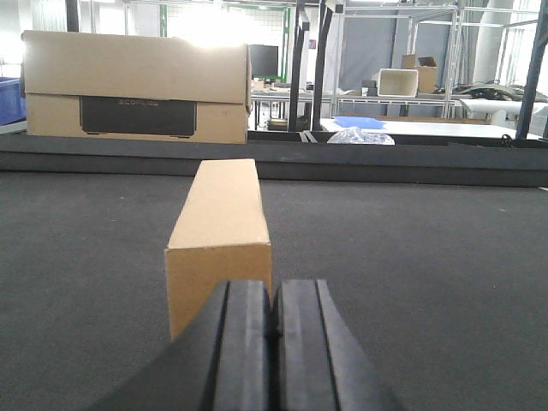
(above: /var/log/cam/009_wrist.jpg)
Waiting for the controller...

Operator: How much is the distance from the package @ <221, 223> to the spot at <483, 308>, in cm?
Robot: ~35.3cm.
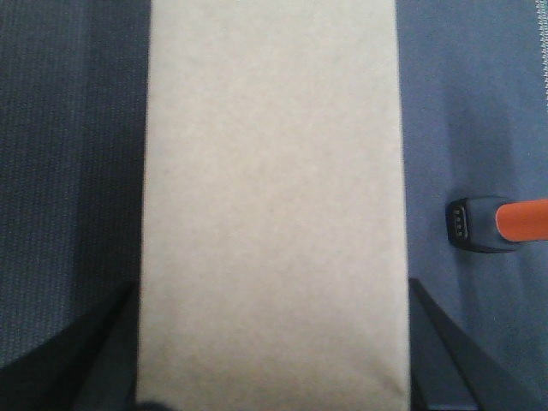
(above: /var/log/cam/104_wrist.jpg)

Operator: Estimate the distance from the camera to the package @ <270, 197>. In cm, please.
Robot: ~7.9cm.
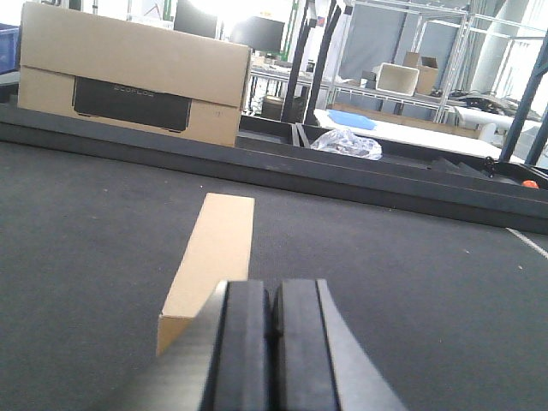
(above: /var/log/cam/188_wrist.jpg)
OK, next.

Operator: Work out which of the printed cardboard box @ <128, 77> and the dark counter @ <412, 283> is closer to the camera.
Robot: The dark counter.
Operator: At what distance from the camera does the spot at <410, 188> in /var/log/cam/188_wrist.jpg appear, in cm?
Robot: ~98.5cm.
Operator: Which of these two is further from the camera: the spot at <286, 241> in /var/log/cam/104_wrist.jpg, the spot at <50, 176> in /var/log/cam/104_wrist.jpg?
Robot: The spot at <50, 176> in /var/log/cam/104_wrist.jpg.
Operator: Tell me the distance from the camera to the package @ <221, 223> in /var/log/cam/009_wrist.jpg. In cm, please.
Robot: ~23.9cm.
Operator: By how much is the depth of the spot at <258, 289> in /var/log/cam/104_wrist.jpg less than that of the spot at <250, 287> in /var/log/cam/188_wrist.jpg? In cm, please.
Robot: 3.3cm.
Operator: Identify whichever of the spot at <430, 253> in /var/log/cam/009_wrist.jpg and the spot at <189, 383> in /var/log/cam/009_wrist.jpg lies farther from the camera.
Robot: The spot at <430, 253> in /var/log/cam/009_wrist.jpg.
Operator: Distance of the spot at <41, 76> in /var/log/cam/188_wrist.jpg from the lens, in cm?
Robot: ~90.5cm.
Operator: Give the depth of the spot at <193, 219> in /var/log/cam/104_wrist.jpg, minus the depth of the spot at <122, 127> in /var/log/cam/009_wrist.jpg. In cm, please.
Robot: -86.0cm.
